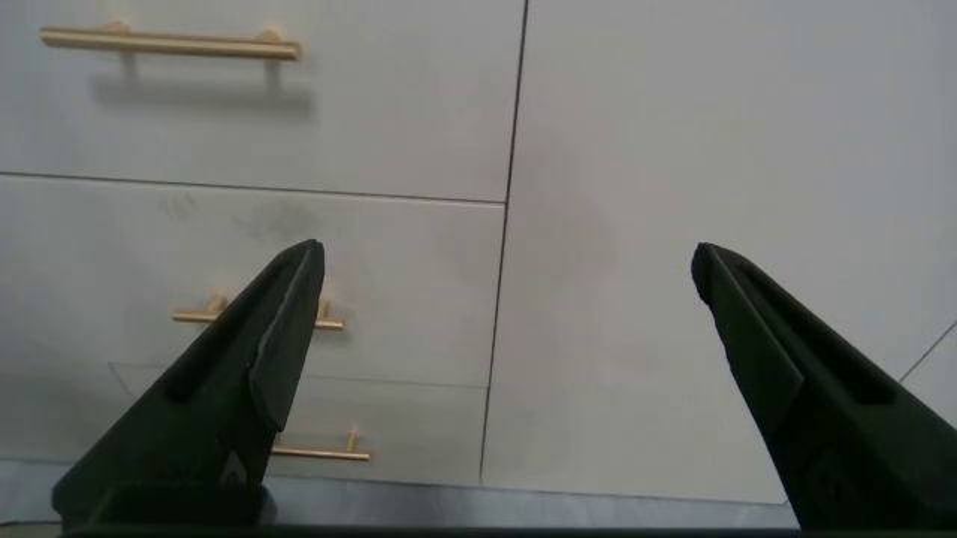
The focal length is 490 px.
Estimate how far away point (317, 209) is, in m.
0.37
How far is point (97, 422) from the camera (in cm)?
60.7
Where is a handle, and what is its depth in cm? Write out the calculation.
Position in the image: (108, 38)
Edge pixels: (40, 31), (299, 47)
Size in the image = sqrt((299 - 40)**2 + (47 - 31)**2) = 259 px
Physical size ~ 13.9 cm
Distance from the camera = focal length * physical size / size in the image = 490 * 13.9 / 259 = 26.3 cm
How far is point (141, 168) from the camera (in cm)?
35.3
